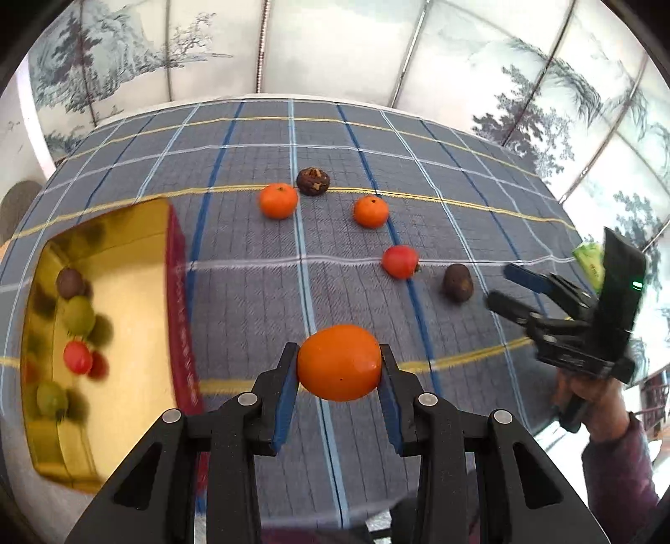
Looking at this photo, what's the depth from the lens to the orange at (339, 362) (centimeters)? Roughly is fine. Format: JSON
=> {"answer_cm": 10}
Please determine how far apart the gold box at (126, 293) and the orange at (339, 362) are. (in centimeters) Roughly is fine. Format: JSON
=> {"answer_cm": 22}
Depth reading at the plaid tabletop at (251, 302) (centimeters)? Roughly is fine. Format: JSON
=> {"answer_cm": 21}
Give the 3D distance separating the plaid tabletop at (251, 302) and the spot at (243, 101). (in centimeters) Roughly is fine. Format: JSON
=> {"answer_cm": 47}
